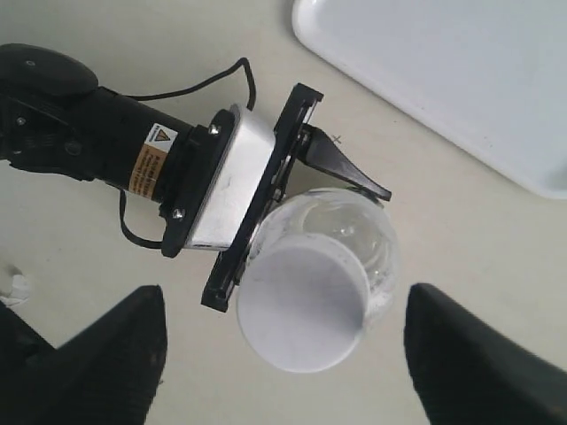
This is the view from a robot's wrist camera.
- how far r the fingers from the tray at 461,80
- 0.277 m.
- how far r the fingers from the cap at 303,308
- 0.008 m.
